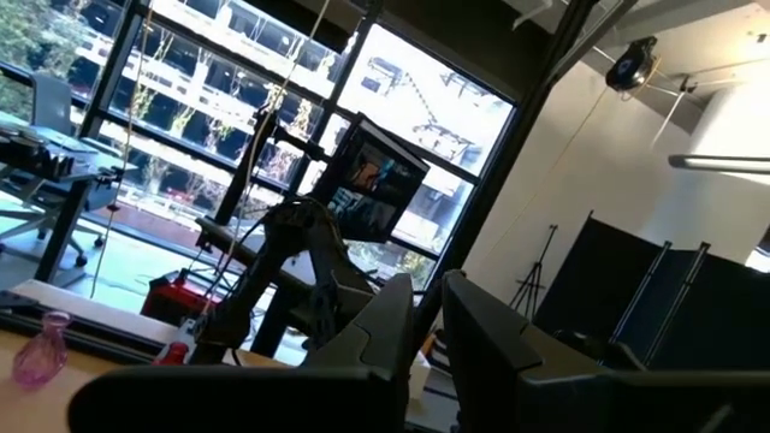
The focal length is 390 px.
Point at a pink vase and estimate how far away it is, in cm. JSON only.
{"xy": [41, 356], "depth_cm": 58.4}
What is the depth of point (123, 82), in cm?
302.1
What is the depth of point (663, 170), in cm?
371.0
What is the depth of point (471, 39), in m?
3.39
